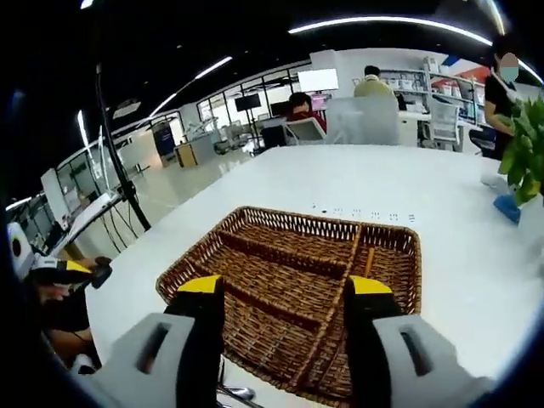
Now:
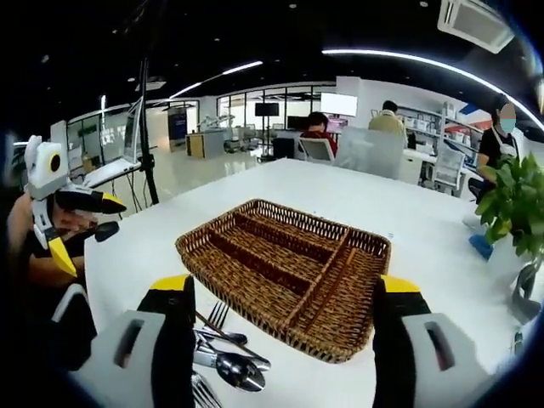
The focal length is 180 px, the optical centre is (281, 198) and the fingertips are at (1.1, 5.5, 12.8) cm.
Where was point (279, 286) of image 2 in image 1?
[283, 323]
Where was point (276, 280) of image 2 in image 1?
[278, 315]
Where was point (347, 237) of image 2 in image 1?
[360, 236]
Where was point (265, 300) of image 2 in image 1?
[268, 343]
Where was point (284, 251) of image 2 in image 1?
[283, 270]
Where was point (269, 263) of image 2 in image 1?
[261, 300]
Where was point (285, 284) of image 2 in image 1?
[289, 320]
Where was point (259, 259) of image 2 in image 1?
[250, 296]
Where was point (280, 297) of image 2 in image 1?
[287, 337]
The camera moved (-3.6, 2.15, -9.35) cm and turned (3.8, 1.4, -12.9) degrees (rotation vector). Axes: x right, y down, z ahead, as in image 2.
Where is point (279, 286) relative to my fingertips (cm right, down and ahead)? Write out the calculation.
Same point in image 1: (283, 323)
Lens distortion: too large to triangulate
Estimated depth ~ 27.2 cm
Right of the camera ~ -0.5 cm
Down from the camera ~ 14.8 cm
From the fingertips = (right, down, depth) - fingertips = (-0.5, 14.8, 27.2) - (1.1, 5.5, 12.8) = (-1.6, 9.3, 14.4) cm
If I closed now, would that point be between the fingertips? no
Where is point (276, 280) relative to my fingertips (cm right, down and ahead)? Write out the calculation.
Same point in image 1: (278, 315)
Lens distortion: too large to triangulate
Estimated depth ~ 27.5 cm
Right of the camera ~ -0.9 cm
Down from the camera ~ 13.6 cm
From the fingertips = (right, down, depth) - fingertips = (-0.9, 13.6, 27.5) - (1.1, 5.5, 12.8) = (-2.0, 8.1, 14.7) cm
If I closed now, would that point be between the fingertips? no
